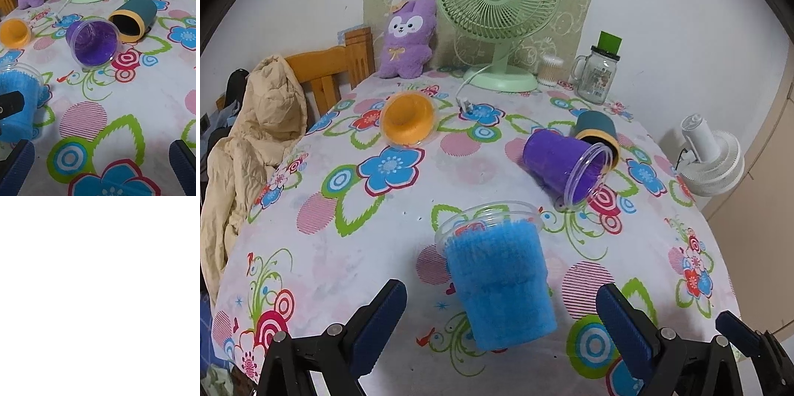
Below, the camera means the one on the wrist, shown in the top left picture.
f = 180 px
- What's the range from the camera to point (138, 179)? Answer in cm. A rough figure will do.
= 16
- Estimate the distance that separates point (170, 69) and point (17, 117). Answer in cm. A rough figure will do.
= 21
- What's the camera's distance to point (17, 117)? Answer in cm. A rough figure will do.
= 18
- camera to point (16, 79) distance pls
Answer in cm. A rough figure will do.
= 20
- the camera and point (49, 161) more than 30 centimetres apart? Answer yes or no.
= No.
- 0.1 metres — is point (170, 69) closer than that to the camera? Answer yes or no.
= No.
